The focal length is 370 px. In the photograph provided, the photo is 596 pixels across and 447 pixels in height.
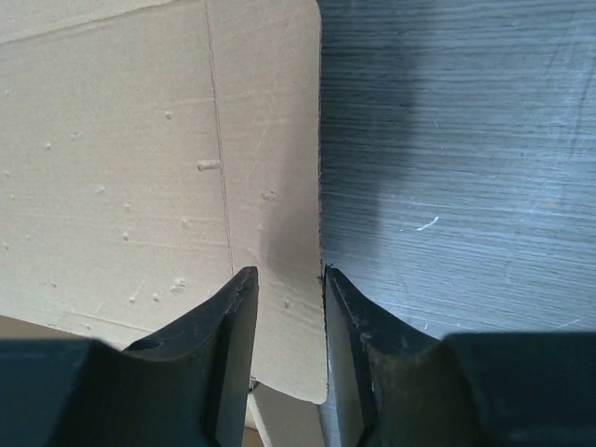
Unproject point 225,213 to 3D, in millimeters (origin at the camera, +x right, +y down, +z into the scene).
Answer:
(-30, -6, 166)

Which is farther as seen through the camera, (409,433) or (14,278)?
(14,278)

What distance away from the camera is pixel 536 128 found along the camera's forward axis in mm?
133

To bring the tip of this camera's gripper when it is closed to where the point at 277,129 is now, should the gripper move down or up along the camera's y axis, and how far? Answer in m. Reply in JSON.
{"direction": "up", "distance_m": 0.056}

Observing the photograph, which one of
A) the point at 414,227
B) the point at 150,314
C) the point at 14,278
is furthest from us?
the point at 14,278

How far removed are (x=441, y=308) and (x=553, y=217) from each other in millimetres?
72

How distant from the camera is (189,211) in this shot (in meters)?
0.176

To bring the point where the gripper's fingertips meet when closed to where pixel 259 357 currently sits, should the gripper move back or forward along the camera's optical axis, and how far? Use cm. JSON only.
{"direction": "forward", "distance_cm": 2.6}

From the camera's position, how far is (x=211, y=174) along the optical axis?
0.540 feet

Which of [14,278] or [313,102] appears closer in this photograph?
[313,102]

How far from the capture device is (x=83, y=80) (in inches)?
7.18

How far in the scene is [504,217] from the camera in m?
0.156

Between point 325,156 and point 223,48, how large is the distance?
63mm

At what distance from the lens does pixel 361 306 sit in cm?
9.7

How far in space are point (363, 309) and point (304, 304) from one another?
0.061 meters

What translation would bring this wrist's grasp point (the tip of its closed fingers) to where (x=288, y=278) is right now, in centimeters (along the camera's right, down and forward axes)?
(0.0, 0.4, 0.6)

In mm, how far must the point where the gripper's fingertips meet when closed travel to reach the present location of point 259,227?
23

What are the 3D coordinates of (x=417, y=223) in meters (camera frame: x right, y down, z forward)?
(0.059, -0.002, 0.172)

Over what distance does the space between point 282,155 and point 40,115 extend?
0.152 metres

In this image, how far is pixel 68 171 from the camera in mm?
205

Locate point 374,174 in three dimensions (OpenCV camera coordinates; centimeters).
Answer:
(3.7, -2.4, 16.7)

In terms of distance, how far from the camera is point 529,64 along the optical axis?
4.86 inches

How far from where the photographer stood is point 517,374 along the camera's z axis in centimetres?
3.2

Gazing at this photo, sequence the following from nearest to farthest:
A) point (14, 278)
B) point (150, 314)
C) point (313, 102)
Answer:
point (313, 102)
point (150, 314)
point (14, 278)

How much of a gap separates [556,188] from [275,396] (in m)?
0.180

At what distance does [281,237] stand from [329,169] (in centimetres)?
4.4
